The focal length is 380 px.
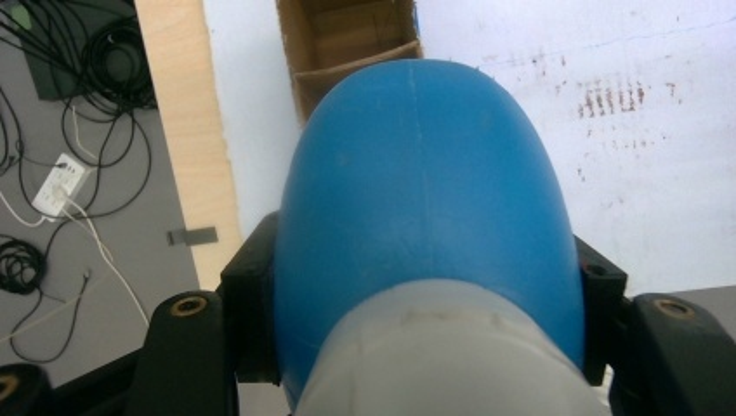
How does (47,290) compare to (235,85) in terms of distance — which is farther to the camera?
(47,290)

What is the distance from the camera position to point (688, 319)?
65 mm

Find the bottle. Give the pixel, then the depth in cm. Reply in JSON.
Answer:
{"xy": [426, 200], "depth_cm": 7.1}

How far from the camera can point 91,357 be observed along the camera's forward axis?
131.2 centimetres

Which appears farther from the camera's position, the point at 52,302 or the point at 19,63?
the point at 52,302

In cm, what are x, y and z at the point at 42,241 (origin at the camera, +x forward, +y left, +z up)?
(125.0, 108.8, -11.3)

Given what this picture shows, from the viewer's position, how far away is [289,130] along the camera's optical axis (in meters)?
0.460

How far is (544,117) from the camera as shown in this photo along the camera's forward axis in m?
0.436

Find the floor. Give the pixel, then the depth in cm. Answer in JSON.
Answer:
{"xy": [127, 243], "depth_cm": 123.1}

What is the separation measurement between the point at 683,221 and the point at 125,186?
1377 millimetres

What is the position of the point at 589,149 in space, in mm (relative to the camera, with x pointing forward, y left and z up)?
(440, -262, 69)

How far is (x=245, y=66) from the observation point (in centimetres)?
45.2

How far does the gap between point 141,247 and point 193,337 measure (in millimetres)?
1371

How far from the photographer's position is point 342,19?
42.6 cm

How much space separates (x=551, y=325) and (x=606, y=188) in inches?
17.92

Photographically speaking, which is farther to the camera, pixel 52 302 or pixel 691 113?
pixel 52 302

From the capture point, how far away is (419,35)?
27.7 cm

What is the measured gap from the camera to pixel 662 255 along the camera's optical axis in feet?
1.504

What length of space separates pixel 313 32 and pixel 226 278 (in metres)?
0.409
